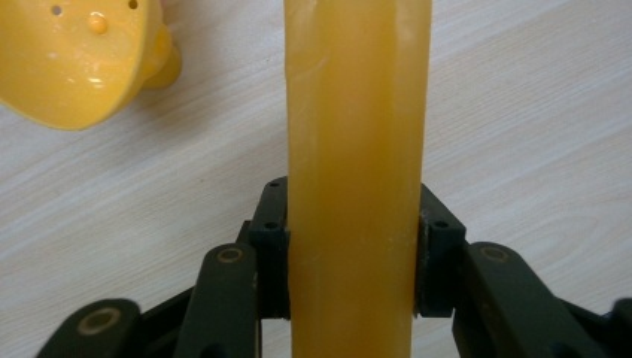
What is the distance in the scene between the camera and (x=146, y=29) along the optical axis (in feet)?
0.361

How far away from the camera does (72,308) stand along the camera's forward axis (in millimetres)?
180

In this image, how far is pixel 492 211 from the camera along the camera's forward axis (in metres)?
0.197

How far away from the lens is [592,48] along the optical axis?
0.188 meters

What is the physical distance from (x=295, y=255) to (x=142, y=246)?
13.9 cm

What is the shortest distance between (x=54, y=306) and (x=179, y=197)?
0.094m

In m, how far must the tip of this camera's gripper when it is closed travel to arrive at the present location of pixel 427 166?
0.094

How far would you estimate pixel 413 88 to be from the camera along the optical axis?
70 millimetres

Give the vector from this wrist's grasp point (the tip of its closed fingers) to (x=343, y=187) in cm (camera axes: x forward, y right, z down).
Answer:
(-4.2, -0.4, -0.6)

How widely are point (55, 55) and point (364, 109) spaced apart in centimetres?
12.1

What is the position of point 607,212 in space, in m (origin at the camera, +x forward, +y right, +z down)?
(0.205, 0.186, 0.021)

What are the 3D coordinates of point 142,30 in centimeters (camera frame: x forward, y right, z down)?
(10.9, -5.9, -5.0)

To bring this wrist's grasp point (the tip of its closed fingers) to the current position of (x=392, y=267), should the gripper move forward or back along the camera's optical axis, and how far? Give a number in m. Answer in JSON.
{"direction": "back", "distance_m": 0.038}

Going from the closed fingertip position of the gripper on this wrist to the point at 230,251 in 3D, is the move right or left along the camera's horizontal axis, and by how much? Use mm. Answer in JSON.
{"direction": "left", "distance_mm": 29}

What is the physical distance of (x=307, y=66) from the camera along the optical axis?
0.068 m

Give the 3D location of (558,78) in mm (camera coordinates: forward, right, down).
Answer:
(189, 143, -60)

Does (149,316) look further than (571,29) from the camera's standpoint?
No

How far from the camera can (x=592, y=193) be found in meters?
0.202

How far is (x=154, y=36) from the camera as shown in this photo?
0.399 feet

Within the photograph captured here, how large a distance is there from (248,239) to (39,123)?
0.094 metres

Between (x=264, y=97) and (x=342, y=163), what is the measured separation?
0.382 ft

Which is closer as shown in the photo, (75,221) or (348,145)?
(348,145)

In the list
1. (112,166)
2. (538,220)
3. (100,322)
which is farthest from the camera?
(538,220)

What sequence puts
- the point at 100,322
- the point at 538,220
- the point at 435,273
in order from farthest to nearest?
1. the point at 538,220
2. the point at 435,273
3. the point at 100,322

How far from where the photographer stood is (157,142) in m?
0.172

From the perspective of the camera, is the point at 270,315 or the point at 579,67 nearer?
the point at 270,315
